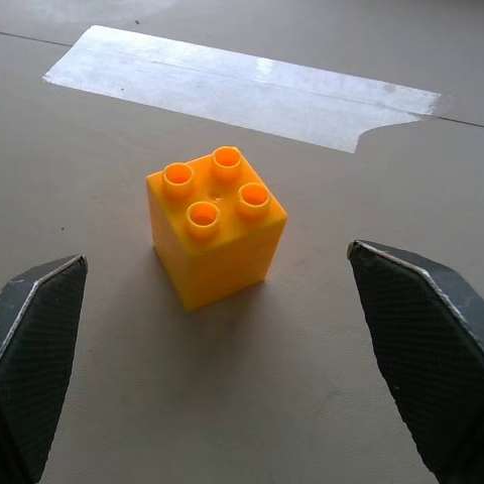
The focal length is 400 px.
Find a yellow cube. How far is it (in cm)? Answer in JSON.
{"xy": [218, 221], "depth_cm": 11.5}
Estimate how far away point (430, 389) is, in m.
0.069
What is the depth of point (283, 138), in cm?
20.2
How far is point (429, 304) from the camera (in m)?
0.068
